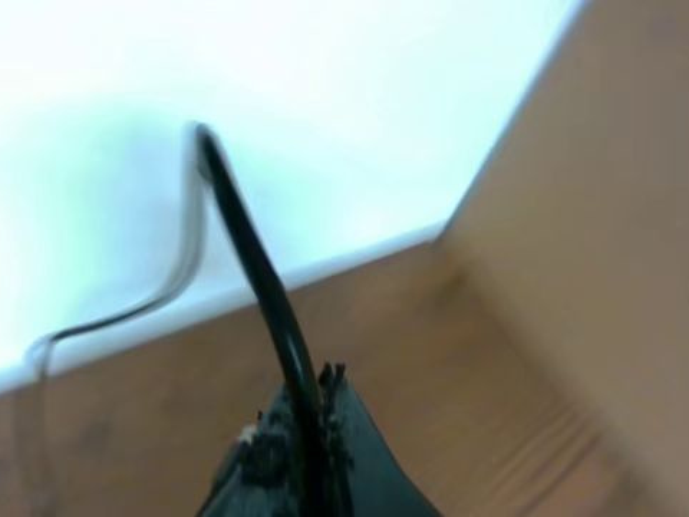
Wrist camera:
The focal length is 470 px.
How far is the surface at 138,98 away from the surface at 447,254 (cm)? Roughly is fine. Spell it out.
Forty-one centimetres.

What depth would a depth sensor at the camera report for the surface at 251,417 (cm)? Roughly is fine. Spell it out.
Forty-one centimetres.

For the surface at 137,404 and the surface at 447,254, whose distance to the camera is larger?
The surface at 447,254.

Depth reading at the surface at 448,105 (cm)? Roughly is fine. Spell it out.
Forty-four centimetres.

